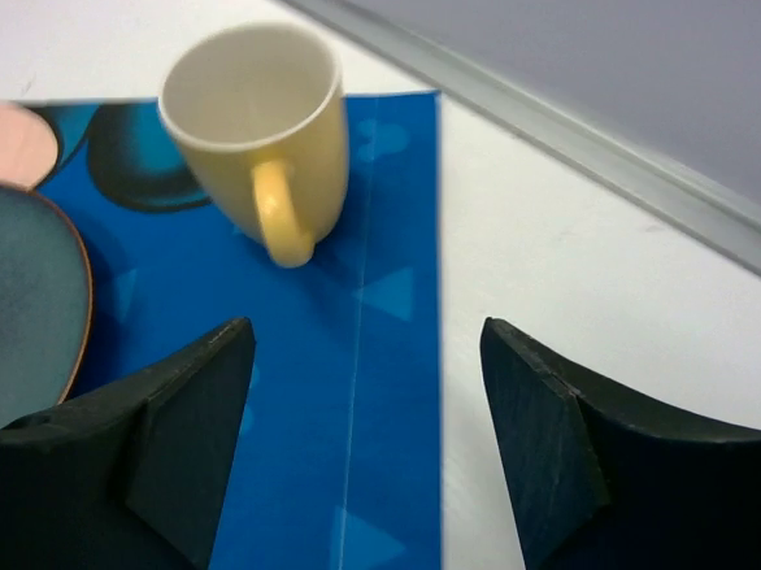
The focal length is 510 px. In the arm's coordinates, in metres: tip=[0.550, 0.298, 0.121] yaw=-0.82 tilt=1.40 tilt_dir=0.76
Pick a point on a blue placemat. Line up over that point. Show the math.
Blue placemat: pixel (335, 488)
Going straight down, the gripper lands at: (377, 421)
Offset right in the image ≈ -0.019 m
Offset up in the image ≈ -0.030 m
Image right, in the arm's axes = (cos(yaw), sin(yaw)) = (cos(-0.82), sin(-0.82)) = (0.682, -0.731)
Image up, in the arm's axes = (-sin(yaw), cos(yaw)) = (0.731, 0.682)
Move = offset right · image right + offset up · image up = -0.019 · (0.682, -0.731) + (-0.030) · (0.731, 0.682) = (-0.035, -0.007) m
Target = tip + move = (0.550, 0.298) + (-0.035, -0.007) = (0.515, 0.291) m
Distance to move = √((-0.035)² + (-0.007)²) = 0.036 m
Already lined up (within 0.02 m)? 0.036 ≥ 0.02, so no
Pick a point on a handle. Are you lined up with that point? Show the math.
Handle: pixel (288, 244)
Going straight down, the gripper lands at: (377, 421)
Offset right in the image ≈ -0.032 m
Offset up in the image ≈ 0.052 m
Image right, in the arm's axes = (cos(yaw), sin(yaw)) = (cos(-0.82), sin(-0.82)) = (0.682, -0.731)
Image up, in the arm's axes = (-sin(yaw), cos(yaw)) = (0.731, 0.682)
Move = offset right · image right + offset up · image up = -0.032 · (0.682, -0.731) + 0.052 · (0.731, 0.682) = (0.016, 0.059) m
Target = tip + move = (0.550, 0.298) + (0.016, 0.059) = (0.566, 0.357) m
Distance to move = √(0.016² + 0.059²) = 0.061 m
Lined up (within 0.02 m)? 0.061 ≥ 0.02, so no
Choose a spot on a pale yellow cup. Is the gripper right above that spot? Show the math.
Pale yellow cup: pixel (252, 112)
Going straight down, the gripper lands at: (377, 421)
Offset right in the image ≈ -0.060 m
Offset up in the image ≈ 0.135 m
Image right, in the arm's axes = (cos(yaw), sin(yaw)) = (cos(-0.82), sin(-0.82)) = (0.682, -0.731)
Image up, in the arm's axes = (-sin(yaw), cos(yaw)) = (0.731, 0.682)
Move = offset right · image right + offset up · image up = -0.060 · (0.682, -0.731) + 0.135 · (0.731, 0.682) = (0.058, 0.136) m
Target = tip + move = (0.550, 0.298) + (0.058, 0.136) = (0.608, 0.434) m
Distance to move = √(0.058² + 0.136²) = 0.148 m
Lined up (within 0.02 m)? 0.148 ≥ 0.02, so no
